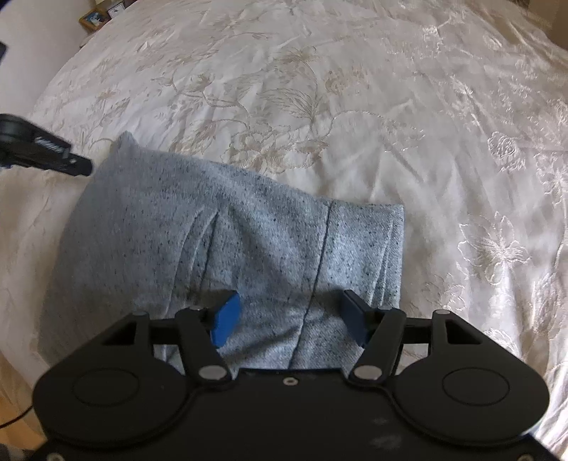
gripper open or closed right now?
open
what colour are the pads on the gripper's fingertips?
blue
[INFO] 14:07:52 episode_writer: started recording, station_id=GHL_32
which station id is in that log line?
GHL_32
Is the spot at (355, 106) nearer to the camera than pixel (391, 225), or the other way round?
The closer one is pixel (391, 225).
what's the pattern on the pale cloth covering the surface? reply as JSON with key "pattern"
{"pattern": "floral"}
